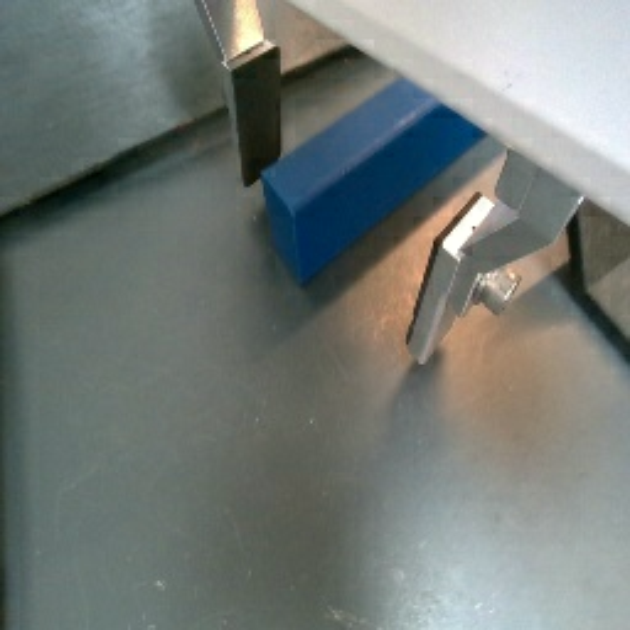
Tell me if the spot at x=537, y=308 is beyond 10 inches from the camera.
=> no
Which has the larger depth value, the spot at x=126, y=267 or the spot at x=168, y=148?
=> the spot at x=168, y=148
Camera-to-spot at x=139, y=126 range? A rough figure will do.
=> 7 inches
Measure the spot at x=505, y=525 to the spot at x=586, y=478, straight line. A rough figure will do.
=> 1 inch
